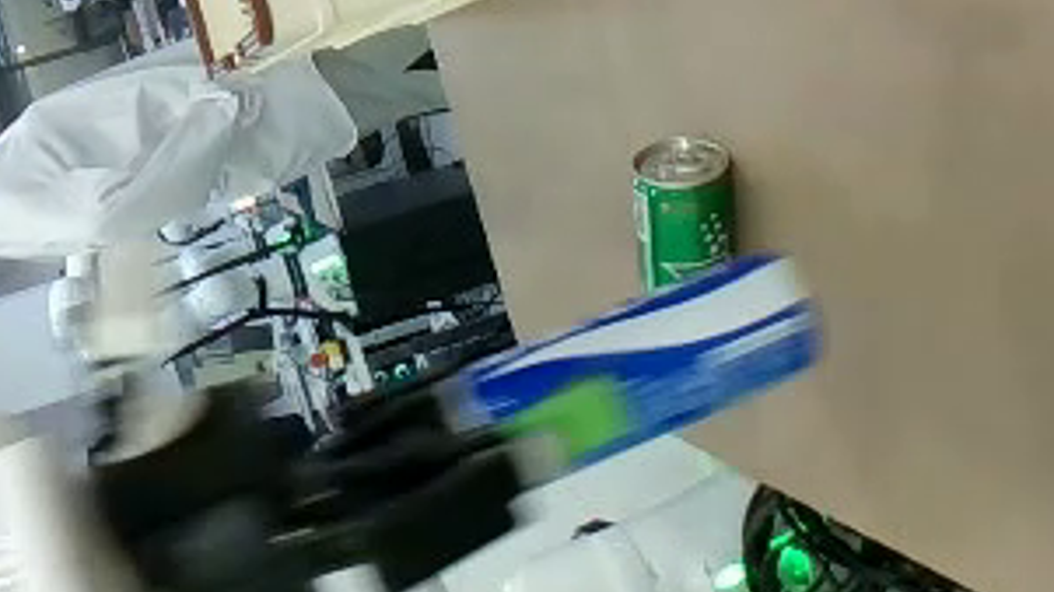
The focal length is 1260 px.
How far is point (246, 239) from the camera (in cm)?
325.9
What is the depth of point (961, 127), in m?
0.464
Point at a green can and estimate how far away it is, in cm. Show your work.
Pixel: (681, 176)
Edge pixels: (635, 213), (733, 213)
Apparent span = 733 - 635 = 98 px
Real span ≈ 5.3 cm
Distance = focal length · real span / apparent span = 1260 · 5.3 / 98 = 68.1 cm
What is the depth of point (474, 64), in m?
1.046
